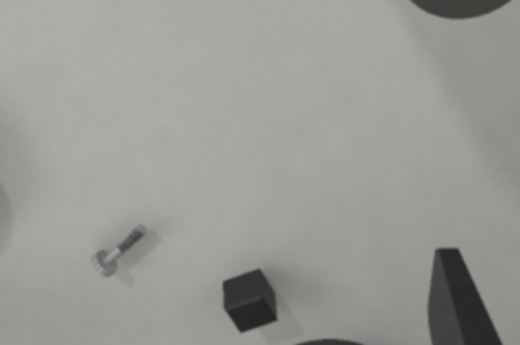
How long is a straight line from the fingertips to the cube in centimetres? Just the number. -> 34.9
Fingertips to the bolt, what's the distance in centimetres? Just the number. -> 34.5
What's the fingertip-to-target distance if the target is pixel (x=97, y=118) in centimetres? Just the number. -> 30.2
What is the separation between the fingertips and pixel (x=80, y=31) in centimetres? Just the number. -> 28.2
